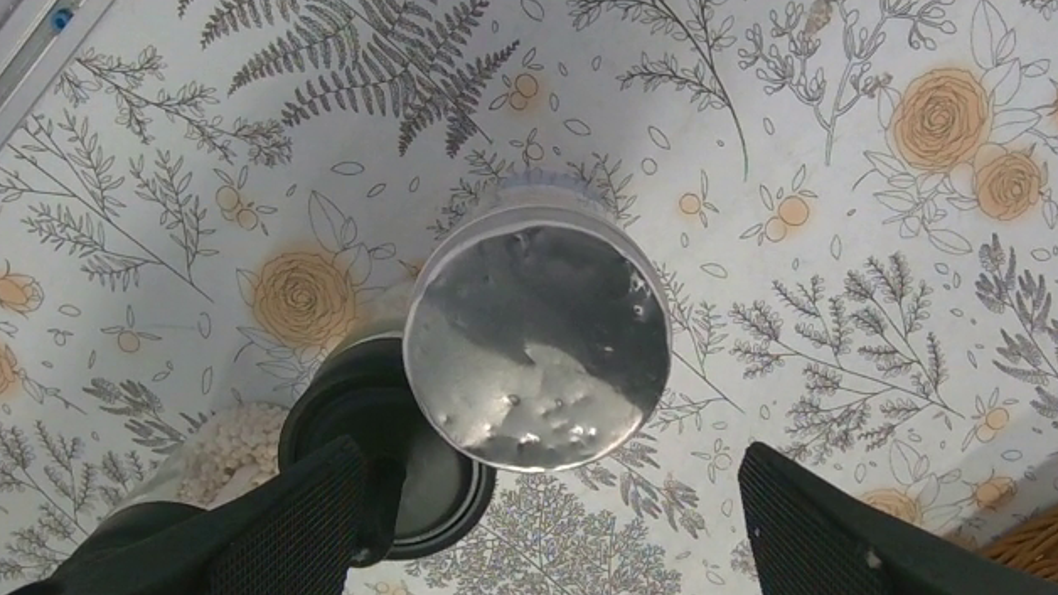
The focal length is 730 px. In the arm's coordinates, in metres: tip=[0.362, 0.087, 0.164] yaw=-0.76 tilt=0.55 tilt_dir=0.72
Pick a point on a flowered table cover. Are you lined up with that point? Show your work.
Flowered table cover: at (920, 145)
Going straight down, the gripper lands at: (552, 436)
Gap right in the image ≈ 0.152 m
Gap up in the image ≈ 0.056 m
Image right, in the arm's axes = (cos(yaw), sin(yaw)) = (cos(-0.76), sin(-0.76)) = (0.725, -0.689)
Image up, in the arm's axes = (-sin(yaw), cos(yaw)) = (0.689, 0.725)
Move = gap right × image right + gap up × image up = 0.152 × (0.725, -0.689) + 0.056 × (0.689, 0.725) = (0.149, -0.064) m
Goal = tip + move = (0.362, 0.087) + (0.149, -0.064) = (0.511, 0.023) m
Distance to move = √(0.149² + (-0.064)²) = 0.162 m
Lined up (within 0.02 m)? 0.162 ≥ 0.02, so no
